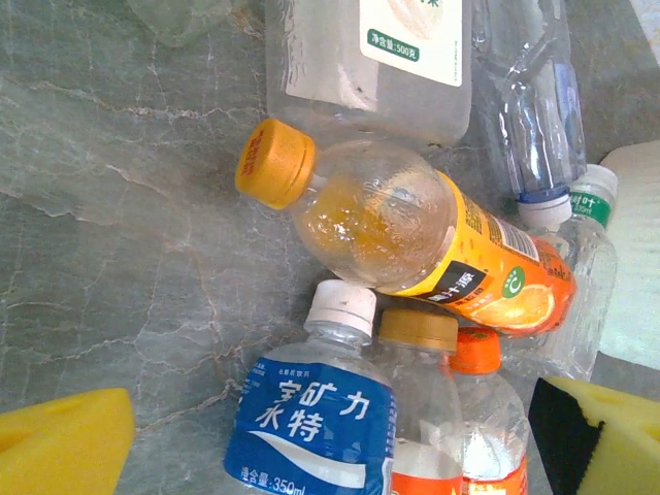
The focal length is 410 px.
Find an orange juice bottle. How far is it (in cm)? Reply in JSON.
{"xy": [386, 221], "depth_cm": 15.8}
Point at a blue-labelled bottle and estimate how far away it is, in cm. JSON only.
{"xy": [315, 425], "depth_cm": 14.4}
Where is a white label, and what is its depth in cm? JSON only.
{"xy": [414, 36], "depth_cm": 16.3}
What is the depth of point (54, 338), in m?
0.141
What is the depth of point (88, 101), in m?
0.144
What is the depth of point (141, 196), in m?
0.156
